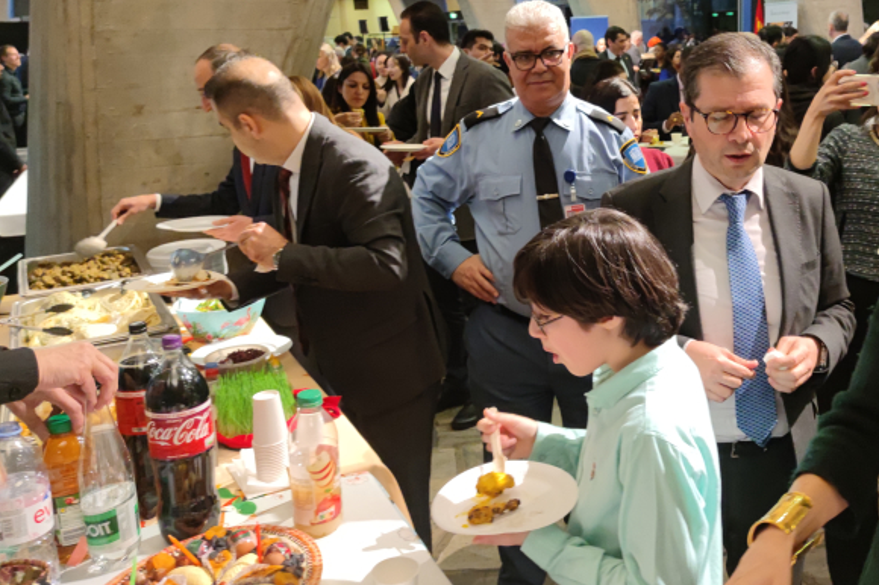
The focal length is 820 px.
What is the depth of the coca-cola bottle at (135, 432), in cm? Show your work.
Endpoints: (145, 322), (140, 513)
True size ≈ 36.5 cm
Size in pixels = √((145 − 140)² + (513 − 322)²) = 191 px
Depth = focal length × true size ÷ size in pixels = 820 × 36.5 ÷ 191 = 156.7 cm
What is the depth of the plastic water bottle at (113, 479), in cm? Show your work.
Endpoints: (100, 408), (114, 567)
True size ≈ 27.0 cm
Size in pixels = √((114 − 100)² + (567 − 408)²) = 160 px
Depth = focal length × true size ÷ size in pixels = 820 × 27.0 ÷ 160 = 138.4 cm
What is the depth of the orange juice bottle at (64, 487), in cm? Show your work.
Endpoints: (60, 411), (67, 563)
True size ≈ 26.6 cm
Size in pixels = √((67 − 60)² + (563 − 411)²) = 152 px
Depth = focal length × true size ÷ size in pixels = 820 × 26.6 ÷ 152 = 143.5 cm
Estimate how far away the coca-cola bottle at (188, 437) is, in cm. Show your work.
Endpoints: (168, 334), (194, 535)
True size ≈ 35.7 cm
Size in pixels = √((194 − 168)² + (535 − 334)²) = 203 px
Depth = focal length × true size ÷ size in pixels = 820 × 35.7 ÷ 203 = 144.2 cm
